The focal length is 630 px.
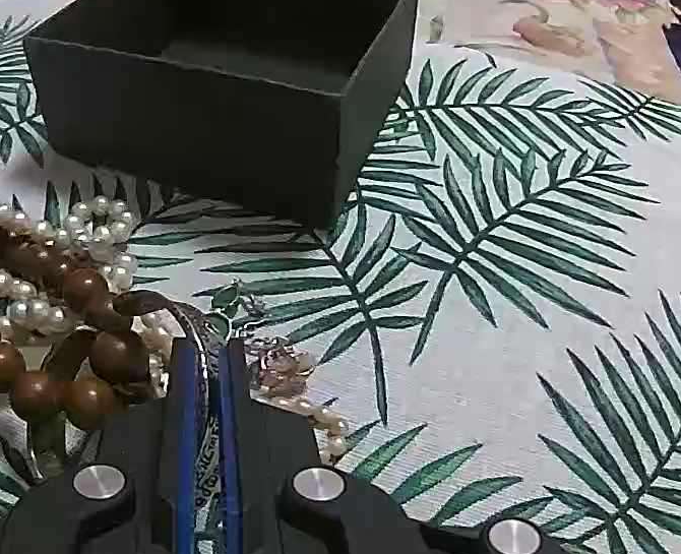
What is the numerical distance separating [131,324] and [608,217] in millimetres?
190

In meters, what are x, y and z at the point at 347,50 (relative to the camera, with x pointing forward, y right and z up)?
(0.294, 0.006, 0.110)

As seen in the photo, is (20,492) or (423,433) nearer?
(20,492)

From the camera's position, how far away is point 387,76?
0.811 ft

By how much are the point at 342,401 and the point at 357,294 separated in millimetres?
41

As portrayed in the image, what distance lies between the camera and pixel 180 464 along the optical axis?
85mm

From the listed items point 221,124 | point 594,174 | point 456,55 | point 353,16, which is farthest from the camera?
point 456,55

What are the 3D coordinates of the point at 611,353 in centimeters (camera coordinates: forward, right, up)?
(19.8, 9.2, -2.7)

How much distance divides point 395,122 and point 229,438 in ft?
0.687

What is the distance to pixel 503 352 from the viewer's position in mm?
195

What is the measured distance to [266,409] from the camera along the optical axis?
10.1 cm

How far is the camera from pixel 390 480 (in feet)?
0.536

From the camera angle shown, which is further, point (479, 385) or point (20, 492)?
point (479, 385)

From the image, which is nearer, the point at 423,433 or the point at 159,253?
the point at 423,433

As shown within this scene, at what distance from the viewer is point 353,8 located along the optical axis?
11.09 inches

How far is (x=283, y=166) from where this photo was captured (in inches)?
8.18

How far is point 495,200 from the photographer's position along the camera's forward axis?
0.800 feet

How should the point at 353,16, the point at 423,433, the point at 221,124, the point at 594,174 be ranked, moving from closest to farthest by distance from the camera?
the point at 423,433 < the point at 221,124 < the point at 594,174 < the point at 353,16

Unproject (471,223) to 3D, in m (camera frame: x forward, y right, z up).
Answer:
(0.234, 0.050, 0.019)

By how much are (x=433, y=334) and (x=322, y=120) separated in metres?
0.075

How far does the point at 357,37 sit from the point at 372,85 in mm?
81

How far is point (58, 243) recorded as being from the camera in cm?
18.4

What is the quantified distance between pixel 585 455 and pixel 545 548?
111mm
